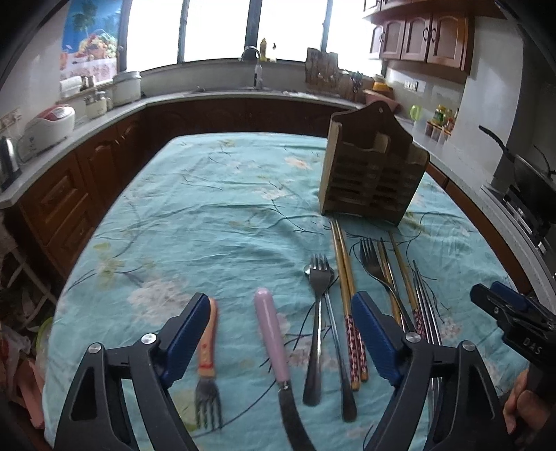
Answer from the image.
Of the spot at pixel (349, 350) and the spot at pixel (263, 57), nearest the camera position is the spot at pixel (349, 350).
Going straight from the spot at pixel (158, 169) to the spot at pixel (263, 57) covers 171.5 cm.
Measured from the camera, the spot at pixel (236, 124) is 132.5 cm away.
